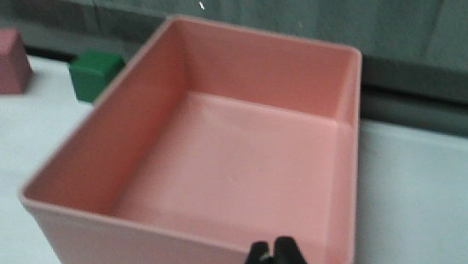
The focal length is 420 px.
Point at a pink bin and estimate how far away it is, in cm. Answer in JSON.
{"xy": [216, 147], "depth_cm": 50.9}
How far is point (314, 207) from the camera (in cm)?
45.2
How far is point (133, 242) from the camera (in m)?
0.302
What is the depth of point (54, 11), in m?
0.570
